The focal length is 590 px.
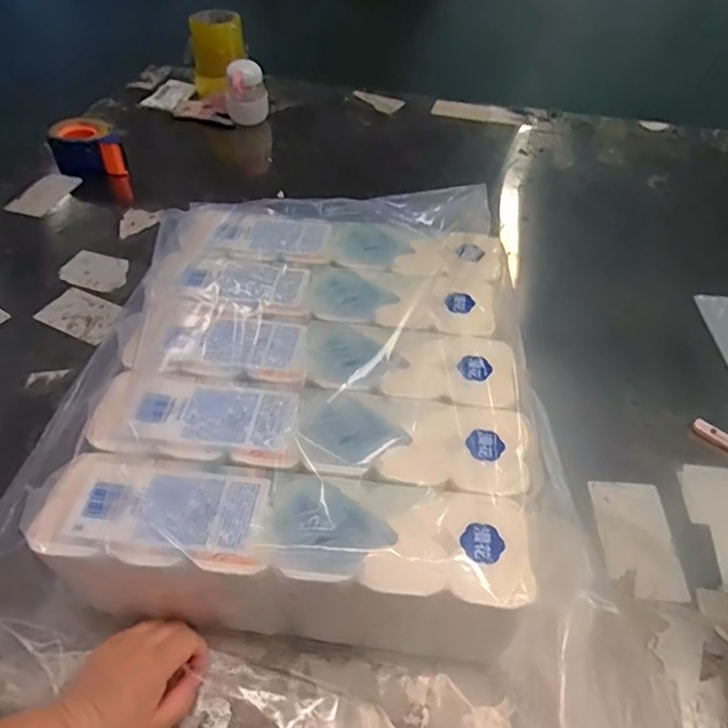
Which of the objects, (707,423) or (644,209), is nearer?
(707,423)

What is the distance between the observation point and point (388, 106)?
130.2cm

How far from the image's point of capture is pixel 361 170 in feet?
3.448

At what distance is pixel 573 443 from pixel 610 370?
0.123 metres

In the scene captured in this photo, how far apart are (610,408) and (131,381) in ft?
1.751

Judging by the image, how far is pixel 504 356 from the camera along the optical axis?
0.607 metres

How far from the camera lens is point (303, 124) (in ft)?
4.177

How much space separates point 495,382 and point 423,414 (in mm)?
87

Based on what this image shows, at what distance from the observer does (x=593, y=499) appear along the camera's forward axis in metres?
0.630

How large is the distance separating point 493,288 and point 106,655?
1.716 feet

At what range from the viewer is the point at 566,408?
695 mm

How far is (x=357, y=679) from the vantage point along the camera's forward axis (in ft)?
1.668

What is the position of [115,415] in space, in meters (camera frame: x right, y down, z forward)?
(-0.224, 0.047, 0.533)

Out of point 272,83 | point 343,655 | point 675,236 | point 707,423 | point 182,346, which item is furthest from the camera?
point 272,83

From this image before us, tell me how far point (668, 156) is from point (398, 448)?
3.238ft

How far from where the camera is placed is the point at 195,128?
1.226 m

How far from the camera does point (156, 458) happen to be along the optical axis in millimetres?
506

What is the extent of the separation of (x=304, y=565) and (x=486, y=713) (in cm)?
20.9

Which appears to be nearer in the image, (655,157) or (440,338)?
(440,338)

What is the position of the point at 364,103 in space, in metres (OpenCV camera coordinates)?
(0.001, -0.585, 1.324)

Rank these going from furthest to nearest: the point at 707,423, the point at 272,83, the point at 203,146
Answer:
the point at 272,83 → the point at 203,146 → the point at 707,423

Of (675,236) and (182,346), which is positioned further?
(675,236)

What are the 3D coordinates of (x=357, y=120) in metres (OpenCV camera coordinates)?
(-0.014, -0.491, 1.194)
